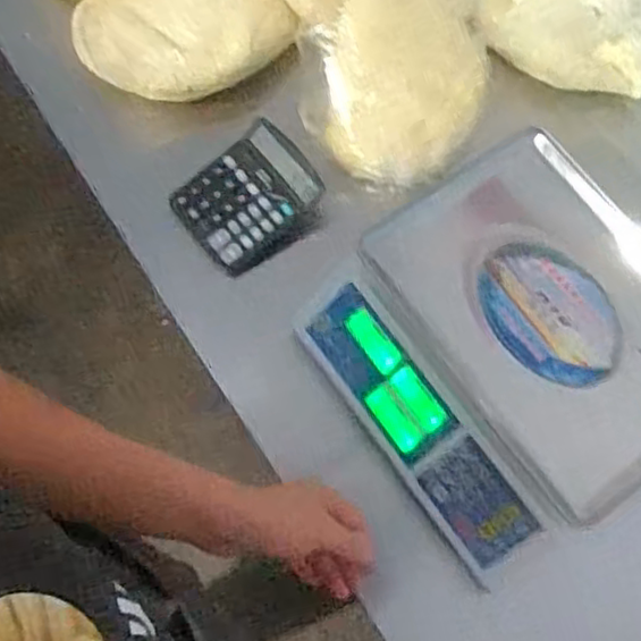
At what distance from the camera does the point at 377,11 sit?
0.861 m

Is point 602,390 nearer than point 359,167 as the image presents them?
Yes

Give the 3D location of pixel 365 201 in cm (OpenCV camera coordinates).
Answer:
(5.3, -13.3, 85.2)

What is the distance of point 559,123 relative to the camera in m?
0.862

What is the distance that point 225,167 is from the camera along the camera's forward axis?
33.82 inches

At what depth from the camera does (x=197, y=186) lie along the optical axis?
856 millimetres

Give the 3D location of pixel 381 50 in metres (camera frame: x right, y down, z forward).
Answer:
(0.071, -0.301, 0.856)

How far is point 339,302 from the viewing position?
0.757 meters

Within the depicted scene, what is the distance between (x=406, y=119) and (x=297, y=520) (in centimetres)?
47.3

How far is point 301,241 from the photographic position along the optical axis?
2.816 feet

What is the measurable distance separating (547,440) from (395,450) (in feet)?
0.496

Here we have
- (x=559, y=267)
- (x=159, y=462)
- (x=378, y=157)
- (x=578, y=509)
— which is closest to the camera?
(x=159, y=462)

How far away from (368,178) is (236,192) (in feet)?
0.476

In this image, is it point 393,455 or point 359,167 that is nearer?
point 393,455

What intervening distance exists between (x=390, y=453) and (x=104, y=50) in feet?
1.863

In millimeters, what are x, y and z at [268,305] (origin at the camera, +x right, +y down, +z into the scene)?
(-58, -16, 898)

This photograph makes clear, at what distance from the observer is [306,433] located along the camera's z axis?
0.933 meters

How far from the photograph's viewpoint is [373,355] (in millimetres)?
733

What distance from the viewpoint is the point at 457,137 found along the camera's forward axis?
846 mm

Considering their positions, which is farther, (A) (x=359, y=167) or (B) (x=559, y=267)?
(A) (x=359, y=167)

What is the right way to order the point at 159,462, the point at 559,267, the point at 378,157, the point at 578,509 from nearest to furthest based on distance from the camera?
the point at 159,462 → the point at 578,509 → the point at 559,267 → the point at 378,157

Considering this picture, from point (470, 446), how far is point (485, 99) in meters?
0.412

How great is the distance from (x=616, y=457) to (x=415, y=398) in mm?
189
